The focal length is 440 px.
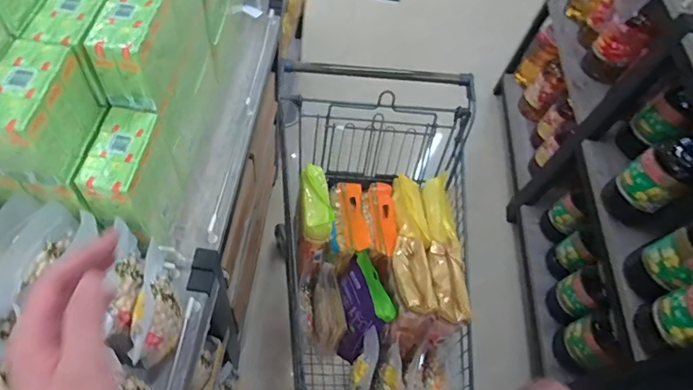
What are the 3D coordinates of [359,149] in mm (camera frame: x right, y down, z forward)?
(31, -122, 1191)

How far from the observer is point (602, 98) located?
1835 mm

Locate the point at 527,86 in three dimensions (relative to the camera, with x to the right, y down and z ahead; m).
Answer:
(0.943, -0.569, 2.383)

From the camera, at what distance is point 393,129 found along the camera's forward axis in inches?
45.70

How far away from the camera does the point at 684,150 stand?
1.256m

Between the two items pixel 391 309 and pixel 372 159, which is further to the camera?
pixel 372 159

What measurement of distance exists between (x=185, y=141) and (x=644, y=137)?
1.505 metres

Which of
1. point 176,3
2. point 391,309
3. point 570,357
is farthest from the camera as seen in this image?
point 570,357

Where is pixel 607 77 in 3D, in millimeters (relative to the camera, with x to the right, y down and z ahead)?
(1038, -469, 1841)

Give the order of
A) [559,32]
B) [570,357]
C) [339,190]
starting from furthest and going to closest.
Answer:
[559,32], [570,357], [339,190]

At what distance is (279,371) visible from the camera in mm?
1600

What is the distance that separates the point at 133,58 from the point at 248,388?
127.9cm

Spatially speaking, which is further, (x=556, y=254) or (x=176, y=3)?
(x=556, y=254)

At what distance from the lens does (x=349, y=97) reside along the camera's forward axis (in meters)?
1.236

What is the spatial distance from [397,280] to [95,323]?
75.1cm

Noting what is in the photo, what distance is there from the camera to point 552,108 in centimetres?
210.9

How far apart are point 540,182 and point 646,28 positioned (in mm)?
730

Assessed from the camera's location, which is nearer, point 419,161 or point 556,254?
point 419,161

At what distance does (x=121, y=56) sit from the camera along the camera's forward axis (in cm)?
59.6

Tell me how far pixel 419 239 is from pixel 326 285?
0.834 ft

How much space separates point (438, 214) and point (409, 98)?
329 millimetres

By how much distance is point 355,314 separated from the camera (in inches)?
40.66

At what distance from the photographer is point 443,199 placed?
1167 millimetres
